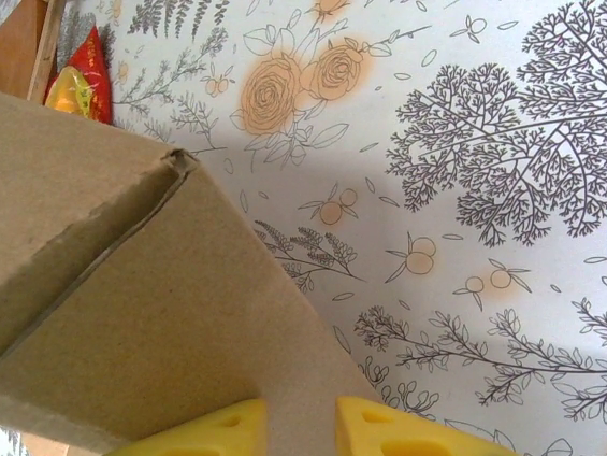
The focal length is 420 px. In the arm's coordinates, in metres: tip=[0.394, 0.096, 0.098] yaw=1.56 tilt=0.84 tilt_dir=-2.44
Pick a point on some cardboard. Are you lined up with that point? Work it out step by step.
Cardboard: pixel (121, 309)
Spot straight below the gripper: (428, 375)
Error right in the image ≈ -0.003 m
Error up in the image ≈ 0.024 m
Image right, in the arm's axes = (cos(yaw), sin(yaw)) = (cos(1.56), sin(1.56)) = (0.011, 1.000)
Image up, in the arm's axes = (-sin(yaw), cos(yaw)) = (-1.000, 0.011)
Move = error right × image right + error up × image up = -0.003 × (0.011, 1.000) + 0.024 × (-1.000, 0.011) = (-0.024, -0.003) m
Target = tip + move = (0.394, 0.096) + (-0.024, -0.003) = (0.370, 0.093) m
Distance to move = √((-0.024)² + (-0.003)²) = 0.024 m
Lined up (within 0.02 m)? 0.024 ≥ 0.02, so no
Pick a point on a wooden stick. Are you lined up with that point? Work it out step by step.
Wooden stick: pixel (49, 22)
Spot straight below the gripper: (428, 375)
Error right in the image ≈ -0.287 m
Error up in the image ≈ 0.272 m
Image right, in the arm's axes = (cos(yaw), sin(yaw)) = (cos(1.56), sin(1.56)) = (0.011, 1.000)
Image up, in the arm's axes = (-sin(yaw), cos(yaw)) = (-1.000, 0.011)
Move = error right × image right + error up × image up = -0.287 × (0.011, 1.000) + 0.272 × (-1.000, 0.011) = (-0.275, -0.284) m
Target = tip + move = (0.394, 0.096) + (-0.275, -0.284) = (0.119, -0.188) m
Distance to move = √((-0.275)² + (-0.284)²) = 0.395 m
Lined up (within 0.02 m)? 0.395 ≥ 0.02, so no
